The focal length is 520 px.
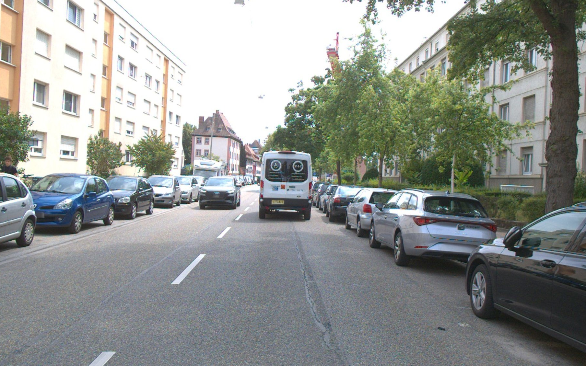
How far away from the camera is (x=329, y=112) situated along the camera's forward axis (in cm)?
3794

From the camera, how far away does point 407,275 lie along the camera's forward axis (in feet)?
29.1

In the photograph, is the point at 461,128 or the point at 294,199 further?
the point at 461,128

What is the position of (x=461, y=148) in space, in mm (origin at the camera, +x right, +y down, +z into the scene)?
(6743, -1307, 20966)

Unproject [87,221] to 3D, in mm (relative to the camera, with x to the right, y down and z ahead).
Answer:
(-5660, 998, 14443)

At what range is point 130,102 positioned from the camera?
2078 inches

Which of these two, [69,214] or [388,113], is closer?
[69,214]

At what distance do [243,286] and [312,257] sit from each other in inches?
120

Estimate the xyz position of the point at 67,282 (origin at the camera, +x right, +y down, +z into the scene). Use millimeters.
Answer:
(-3274, 1383, 7613)

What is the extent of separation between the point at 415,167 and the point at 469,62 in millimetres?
22873

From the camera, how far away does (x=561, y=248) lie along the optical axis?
16.4 ft

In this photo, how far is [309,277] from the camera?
8.16m

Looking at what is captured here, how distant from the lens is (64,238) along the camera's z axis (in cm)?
1290

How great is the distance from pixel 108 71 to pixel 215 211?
27.5 m

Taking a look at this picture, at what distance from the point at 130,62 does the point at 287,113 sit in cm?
1892

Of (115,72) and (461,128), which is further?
(115,72)

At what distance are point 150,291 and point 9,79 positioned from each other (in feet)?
82.4

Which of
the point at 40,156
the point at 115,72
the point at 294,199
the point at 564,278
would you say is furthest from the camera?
the point at 115,72

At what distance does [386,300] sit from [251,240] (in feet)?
21.7

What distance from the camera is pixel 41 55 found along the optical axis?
30.2 meters

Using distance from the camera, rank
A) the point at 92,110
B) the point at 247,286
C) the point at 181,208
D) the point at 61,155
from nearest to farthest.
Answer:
the point at 247,286 → the point at 181,208 → the point at 61,155 → the point at 92,110

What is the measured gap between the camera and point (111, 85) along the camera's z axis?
155 ft

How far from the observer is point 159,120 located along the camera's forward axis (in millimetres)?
62674
